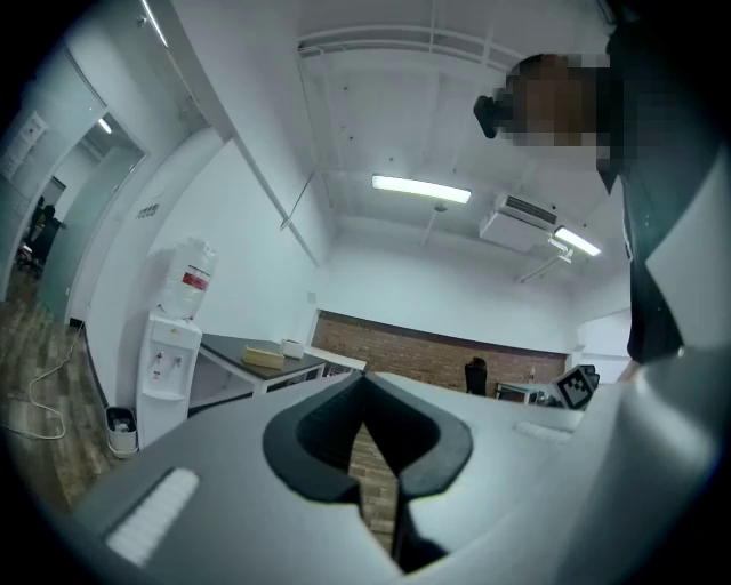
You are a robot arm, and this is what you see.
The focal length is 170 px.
Operator: What's the camera-distance offset of the surface at (361,294) beyond the surface at (268,384) in meters? Just the number.
Robot: 2.1
Operator: How far is the surface at (406,163) from where the picture was taken in meters? Just the number.
Robot: 2.0
Operator: From this vantage point, how far off is the surface at (270,205) in meters? Just the number.
Robot: 1.5
Operator: Let me know the depth of the surface at (428,311). Measure in meters. Just the number.
Robot: 2.8
Operator: Give me the depth of the surface at (367,341). Measure in meters. Just the number.
Robot: 2.8
